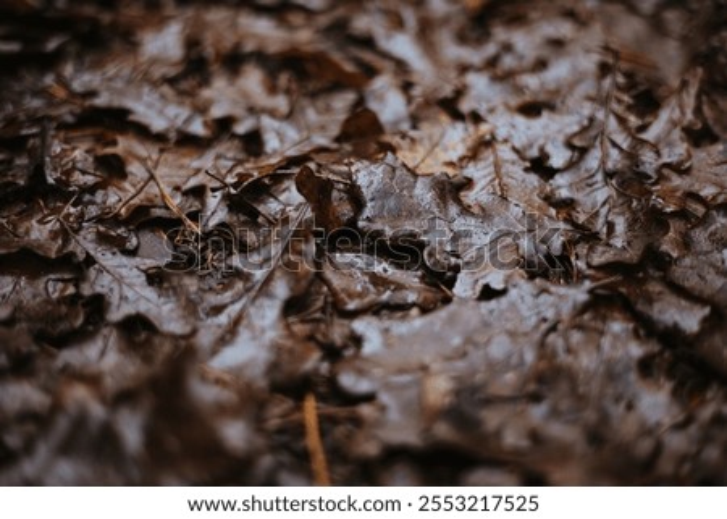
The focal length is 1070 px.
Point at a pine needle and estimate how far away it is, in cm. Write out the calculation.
Pixel: (315, 442)
Opposite edges: (307, 393), (322, 485)
Span in pixels = √((322 - 307)² + (485 - 393)²) = 93 px
True span ≈ 3.0 cm
Distance = focal length · true span / span in pixels = 1070 · 3.0 / 93 = 34.5 cm
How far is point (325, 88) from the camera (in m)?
0.440
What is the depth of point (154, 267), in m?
0.377
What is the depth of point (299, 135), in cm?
42.0
